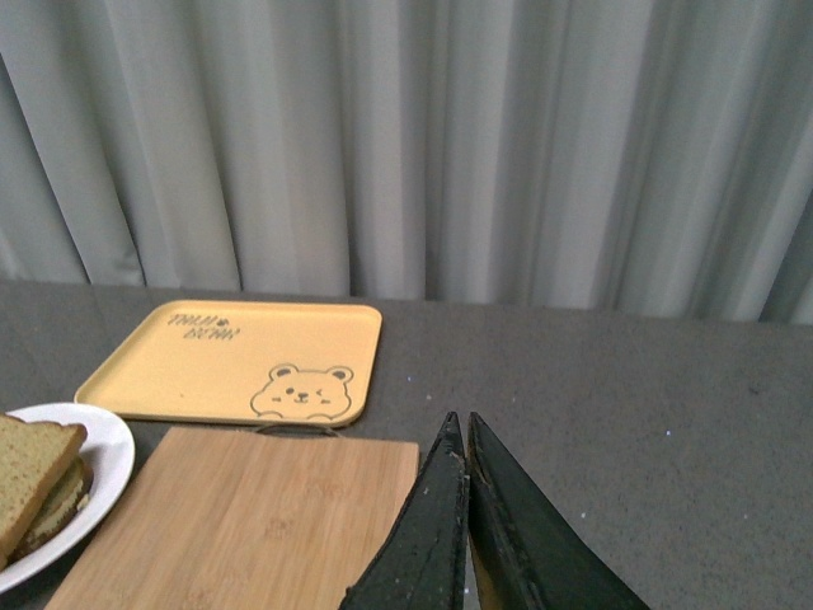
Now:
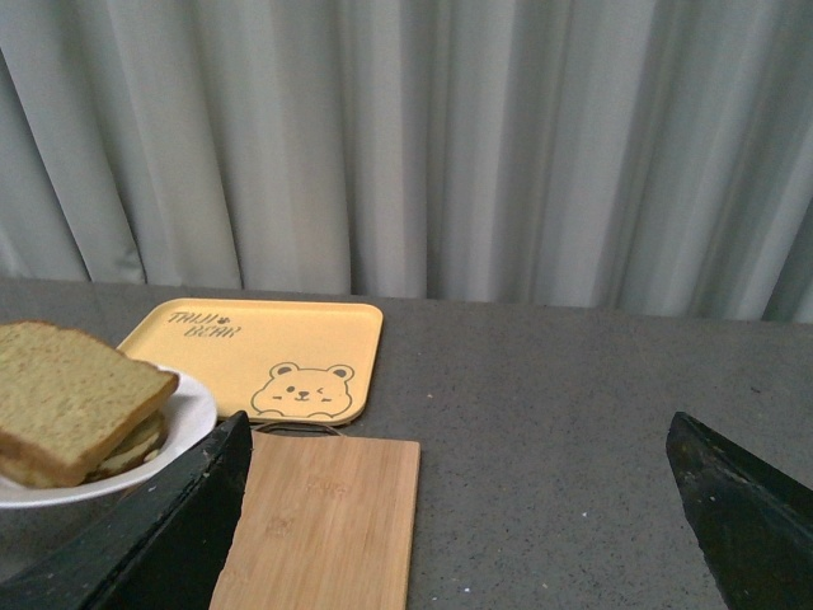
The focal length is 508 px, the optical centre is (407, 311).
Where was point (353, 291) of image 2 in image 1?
[352, 293]
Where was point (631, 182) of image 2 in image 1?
[630, 183]
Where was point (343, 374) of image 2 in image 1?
[342, 375]
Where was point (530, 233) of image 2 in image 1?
[528, 234]
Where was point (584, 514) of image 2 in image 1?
[583, 514]
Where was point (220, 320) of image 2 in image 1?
[219, 322]
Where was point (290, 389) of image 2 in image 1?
[289, 391]
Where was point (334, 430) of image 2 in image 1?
[333, 431]
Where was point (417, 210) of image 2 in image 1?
[416, 212]
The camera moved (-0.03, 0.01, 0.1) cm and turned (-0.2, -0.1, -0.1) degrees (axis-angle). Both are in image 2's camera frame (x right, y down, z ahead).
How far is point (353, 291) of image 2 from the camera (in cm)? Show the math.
Match in image 1: (352, 293)
Lens distortion: small
Without the rotation = (352, 293) rotated by (0.2, 0.1, 0.1) degrees = (353, 291)
Shift in x = 353 - 353 = 0 px, too small to triangulate
Estimated depth ≈ 77.4 cm
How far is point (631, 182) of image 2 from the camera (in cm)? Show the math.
Match in image 1: (630, 183)
Lens distortion: small
Without the rotation = (630, 183) rotated by (0.2, 0.1, 0.1) degrees = (631, 181)
Shift in y = 181 - 182 = -1 px, too small to triangulate
Estimated depth ≈ 64.5 cm
